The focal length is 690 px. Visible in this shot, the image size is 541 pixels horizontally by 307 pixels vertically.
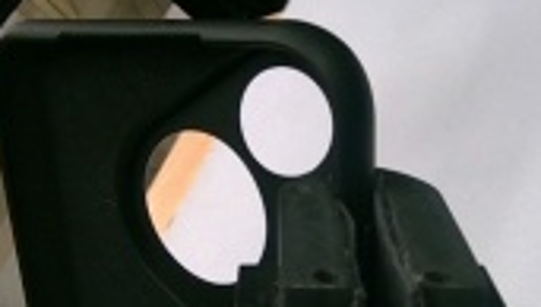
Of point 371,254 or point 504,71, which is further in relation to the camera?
point 504,71

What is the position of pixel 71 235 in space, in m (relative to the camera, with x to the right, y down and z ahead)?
(-0.045, 0.019, 0.156)

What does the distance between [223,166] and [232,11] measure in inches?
44.71

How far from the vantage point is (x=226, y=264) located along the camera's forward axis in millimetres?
441

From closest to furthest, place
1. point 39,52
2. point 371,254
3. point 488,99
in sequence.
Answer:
point 371,254 < point 39,52 < point 488,99

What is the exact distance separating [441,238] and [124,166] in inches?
3.19

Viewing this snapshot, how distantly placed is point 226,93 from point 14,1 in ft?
3.887

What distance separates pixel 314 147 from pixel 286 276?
0.385 metres

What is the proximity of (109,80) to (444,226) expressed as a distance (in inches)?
3.14

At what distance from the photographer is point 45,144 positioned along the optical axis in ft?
0.491

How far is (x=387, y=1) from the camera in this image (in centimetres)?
52.3

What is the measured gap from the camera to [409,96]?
433mm

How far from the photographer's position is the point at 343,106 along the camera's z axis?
0.112m

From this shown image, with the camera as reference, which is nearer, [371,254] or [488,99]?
[371,254]

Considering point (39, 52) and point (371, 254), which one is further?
point (39, 52)

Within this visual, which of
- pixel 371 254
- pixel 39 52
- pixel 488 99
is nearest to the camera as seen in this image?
pixel 371 254

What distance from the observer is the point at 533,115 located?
35.6 centimetres

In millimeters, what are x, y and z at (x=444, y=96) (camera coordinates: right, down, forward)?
(104, -34, 412)

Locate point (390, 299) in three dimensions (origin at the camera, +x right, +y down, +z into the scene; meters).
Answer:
(0.015, 0.019, 0.087)

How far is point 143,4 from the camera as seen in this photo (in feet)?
5.989

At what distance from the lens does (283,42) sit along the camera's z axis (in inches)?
4.61

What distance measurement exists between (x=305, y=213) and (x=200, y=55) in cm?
5.1

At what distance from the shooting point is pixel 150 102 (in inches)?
5.66
